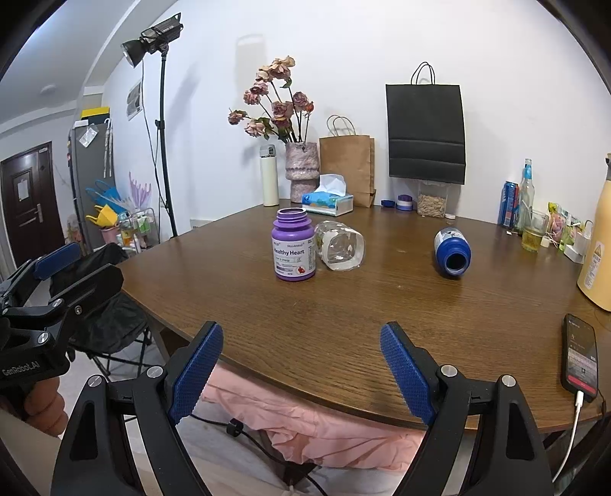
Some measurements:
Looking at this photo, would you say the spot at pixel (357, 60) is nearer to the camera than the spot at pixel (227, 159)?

Yes.

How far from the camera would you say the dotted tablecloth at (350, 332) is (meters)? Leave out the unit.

Dotted tablecloth not found.

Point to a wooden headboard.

Not in view.

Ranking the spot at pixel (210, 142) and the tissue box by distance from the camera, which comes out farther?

spot at pixel (210, 142)

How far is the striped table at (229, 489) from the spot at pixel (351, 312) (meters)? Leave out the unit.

No striped table visible.

